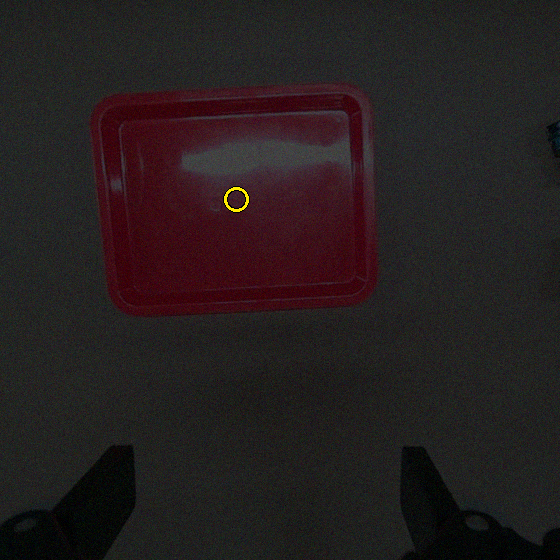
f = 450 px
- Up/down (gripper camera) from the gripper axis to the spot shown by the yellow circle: Up.
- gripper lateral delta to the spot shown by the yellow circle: Left: 6.7cm.
